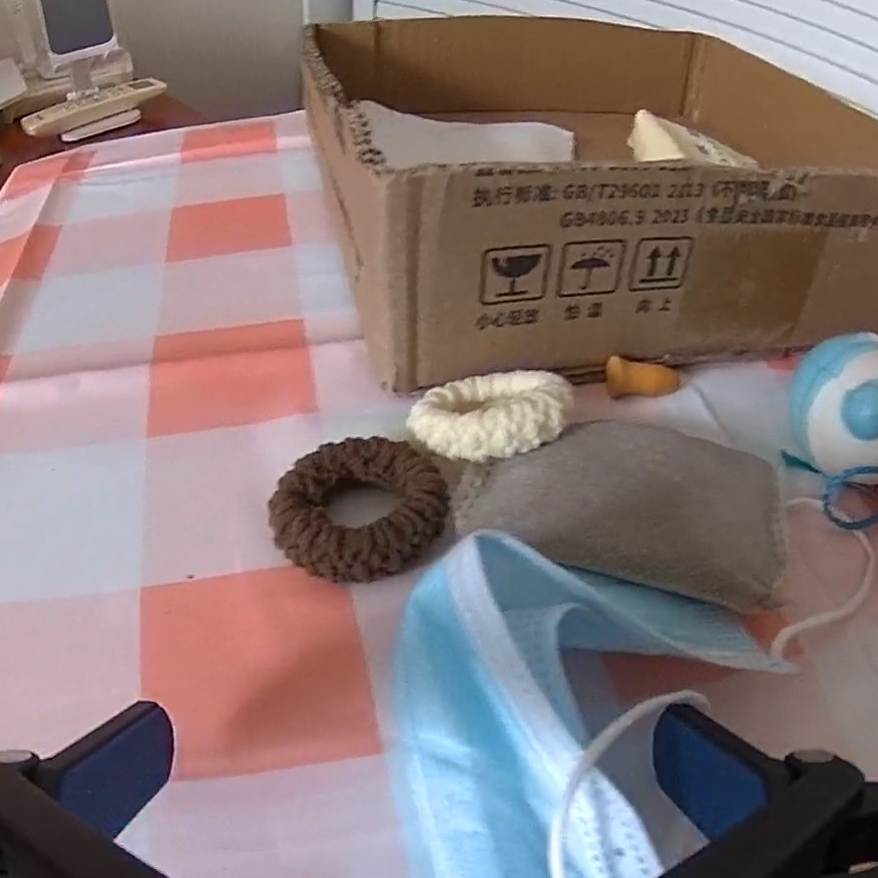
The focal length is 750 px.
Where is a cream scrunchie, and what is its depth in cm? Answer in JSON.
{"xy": [482, 418], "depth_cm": 20.2}
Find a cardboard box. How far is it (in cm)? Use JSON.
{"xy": [510, 264], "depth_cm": 20.0}
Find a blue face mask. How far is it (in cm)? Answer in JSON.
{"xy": [487, 626], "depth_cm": 14.1}
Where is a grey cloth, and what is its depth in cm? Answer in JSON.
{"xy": [643, 504], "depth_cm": 18.4}
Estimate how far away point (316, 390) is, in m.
0.236
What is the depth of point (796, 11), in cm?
42.0
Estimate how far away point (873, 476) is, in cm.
19.5
